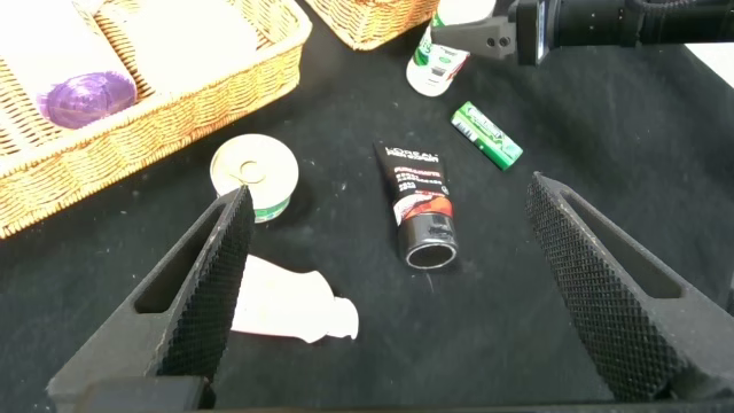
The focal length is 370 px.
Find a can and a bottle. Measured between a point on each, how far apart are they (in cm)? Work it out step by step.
Can: at (254, 161), depth ≈ 28.9 cm
Bottle: at (289, 305), depth ≈ 25.9 cm
Gap across the image ≈ 11.0 cm
Depth gap = 28.9 - 25.9 = 3.0 cm
Distance = sqrt(gap across the image^2 + depth gap^2) = sqrt(11.0^2 + 3.0^2) = 11.4 cm
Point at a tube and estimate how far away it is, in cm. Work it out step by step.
Position in the image: (411, 166)
Opposite edges: (394, 209), (448, 196)
Size in the image = sqrt((448 - 394)^2 + (209 - 196)^2) = 56 px
True size ≈ 4.8 cm
Depth = focal length * true size / size in the image = 370 * 4.8 / 56 = 31.7 cm
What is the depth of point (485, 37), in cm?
29.4
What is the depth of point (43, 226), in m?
0.265
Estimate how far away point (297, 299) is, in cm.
26.3
